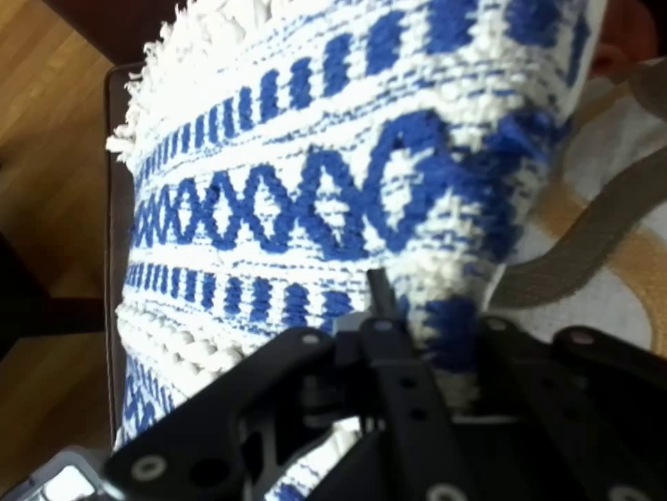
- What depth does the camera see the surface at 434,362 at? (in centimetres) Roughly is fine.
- 13 centimetres.
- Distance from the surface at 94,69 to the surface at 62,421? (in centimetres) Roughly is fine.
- 81 centimetres.
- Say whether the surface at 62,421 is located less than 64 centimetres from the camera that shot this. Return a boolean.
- False
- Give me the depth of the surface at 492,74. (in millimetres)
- 127 millimetres.
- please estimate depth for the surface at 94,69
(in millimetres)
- 1180 millimetres.
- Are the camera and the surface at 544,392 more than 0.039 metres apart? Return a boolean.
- True
